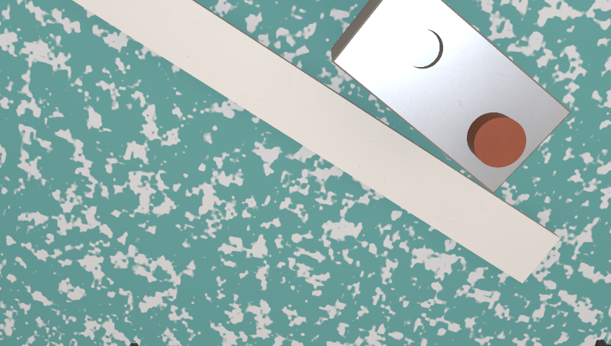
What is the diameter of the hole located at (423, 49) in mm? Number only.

11

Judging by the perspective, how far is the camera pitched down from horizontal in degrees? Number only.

74

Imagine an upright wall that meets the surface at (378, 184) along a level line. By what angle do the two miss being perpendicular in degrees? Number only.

0

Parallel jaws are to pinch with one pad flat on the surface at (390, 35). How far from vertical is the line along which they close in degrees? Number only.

0

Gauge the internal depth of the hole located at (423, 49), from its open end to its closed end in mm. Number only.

5

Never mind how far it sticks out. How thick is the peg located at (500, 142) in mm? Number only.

14

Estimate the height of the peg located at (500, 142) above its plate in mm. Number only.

8

